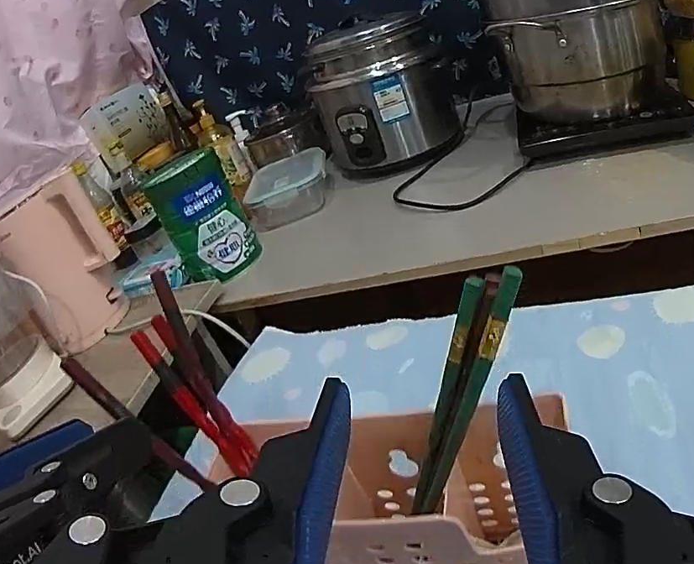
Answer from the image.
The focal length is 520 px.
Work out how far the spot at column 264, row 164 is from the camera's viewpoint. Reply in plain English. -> From the lens, the spot at column 264, row 164 is about 108.9 centimetres away.
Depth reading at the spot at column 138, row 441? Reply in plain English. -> Along the camera's viewing axis, the spot at column 138, row 441 is 17.1 centimetres out.
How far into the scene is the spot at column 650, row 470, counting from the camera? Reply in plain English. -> The z-distance from the camera to the spot at column 650, row 470 is 30.2 centimetres.
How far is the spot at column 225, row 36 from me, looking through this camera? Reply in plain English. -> The distance from the camera to the spot at column 225, row 36 is 112.1 centimetres.
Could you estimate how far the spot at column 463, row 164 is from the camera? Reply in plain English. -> The scene depth at the spot at column 463, row 164 is 82.2 centimetres.
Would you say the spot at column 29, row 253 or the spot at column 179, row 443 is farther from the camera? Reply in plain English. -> Of the spot at column 29, row 253 and the spot at column 179, row 443, the more distant from the viewpoint is the spot at column 179, row 443.
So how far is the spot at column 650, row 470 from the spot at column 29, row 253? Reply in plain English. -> As the crow flies, the spot at column 650, row 470 to the spot at column 29, row 253 is 76.8 centimetres.
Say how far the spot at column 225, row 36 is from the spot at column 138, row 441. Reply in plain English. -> The real-world distance between the spot at column 225, row 36 and the spot at column 138, row 441 is approximately 116.4 centimetres.
